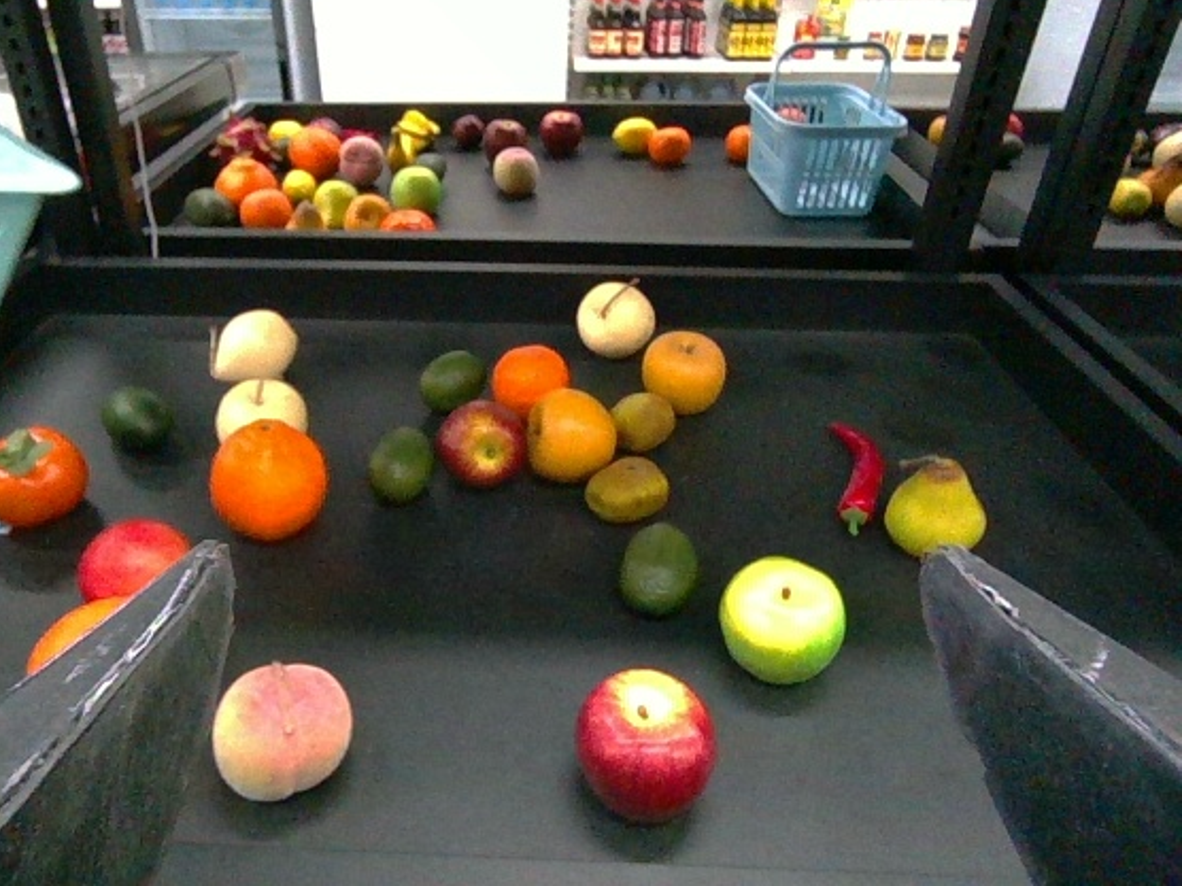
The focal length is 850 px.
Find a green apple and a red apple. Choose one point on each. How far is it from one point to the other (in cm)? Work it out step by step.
Green apple: pixel (783, 610), depth ≈ 57.5 cm
Red apple: pixel (645, 727), depth ≈ 48.9 cm
Offset across the image ≈ 11.8 cm
Depth offset = 57.5 - 48.9 = 8.6 cm
Distance = sqrt(offset across the image^2 + depth offset^2) = sqrt(11.8^2 + 8.6^2) = 14.6 cm
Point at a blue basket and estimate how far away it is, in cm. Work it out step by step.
Location: (815, 162)
Edges: (751, 133), (906, 125)
Span in the image = sqrt((906 - 751)^2 + (133 - 125)^2) = 155 px
Actual span ≈ 25.2 cm
Distance = focal length * actual span / span in the image = 850 * 25.2 / 155 = 138.2 cm
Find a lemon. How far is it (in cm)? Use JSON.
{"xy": [632, 132], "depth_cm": 165.8}
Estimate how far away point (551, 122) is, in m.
1.666
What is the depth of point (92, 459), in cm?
81.2
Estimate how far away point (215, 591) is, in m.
0.096
